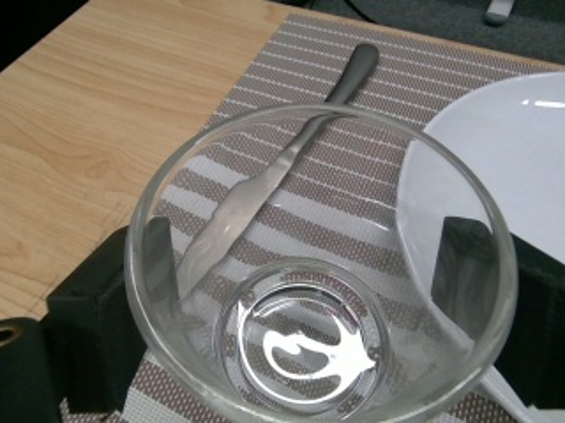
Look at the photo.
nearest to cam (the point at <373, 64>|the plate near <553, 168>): plate near <553, 168>
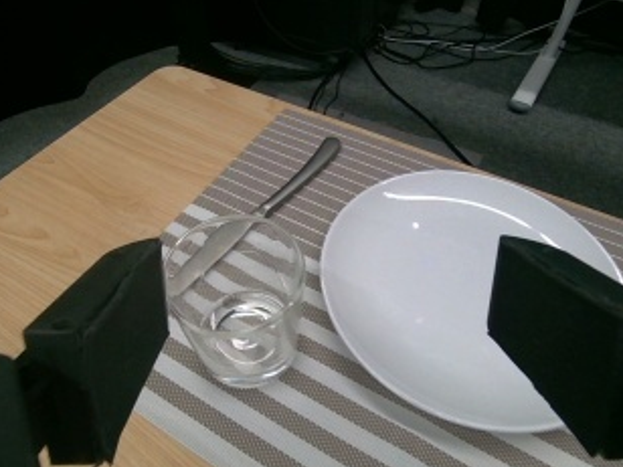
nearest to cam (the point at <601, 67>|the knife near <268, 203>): knife near <268, 203>
